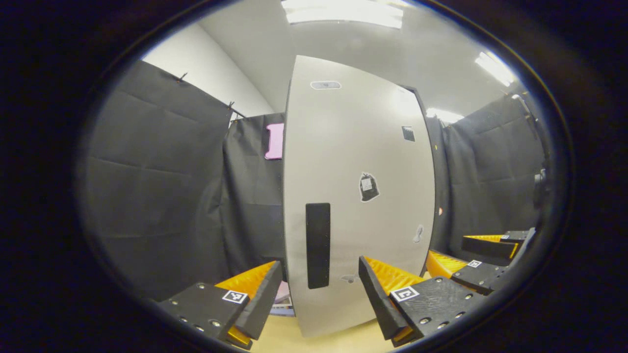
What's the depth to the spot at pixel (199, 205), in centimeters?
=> roughly 83 centimeters
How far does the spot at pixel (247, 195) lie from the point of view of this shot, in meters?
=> roughly 1.01 meters
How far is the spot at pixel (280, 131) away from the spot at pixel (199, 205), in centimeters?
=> roughly 86 centimeters
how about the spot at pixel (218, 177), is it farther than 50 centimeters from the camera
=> yep
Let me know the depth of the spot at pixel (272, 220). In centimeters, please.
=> roughly 98 centimeters
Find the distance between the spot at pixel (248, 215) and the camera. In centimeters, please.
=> roughly 98 centimeters
